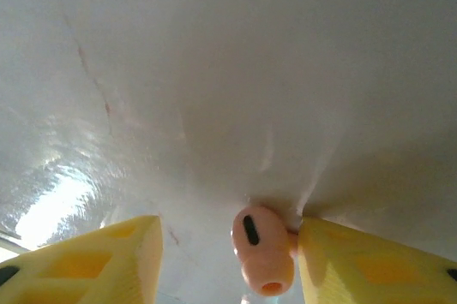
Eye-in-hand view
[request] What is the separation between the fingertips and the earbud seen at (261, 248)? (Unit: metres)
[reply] About 0.014 m.
